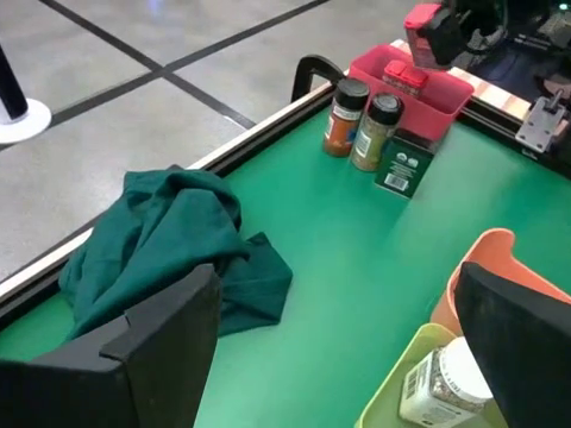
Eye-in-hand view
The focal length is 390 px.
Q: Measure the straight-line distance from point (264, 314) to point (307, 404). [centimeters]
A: 9.4 cm.
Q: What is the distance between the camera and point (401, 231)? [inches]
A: 19.8 in.
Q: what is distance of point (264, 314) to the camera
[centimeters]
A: 39.2 cm.
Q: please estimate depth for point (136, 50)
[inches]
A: 92.1 in.
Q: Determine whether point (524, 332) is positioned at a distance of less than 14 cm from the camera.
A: Yep.
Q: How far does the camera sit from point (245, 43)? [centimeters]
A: 254.1 cm.
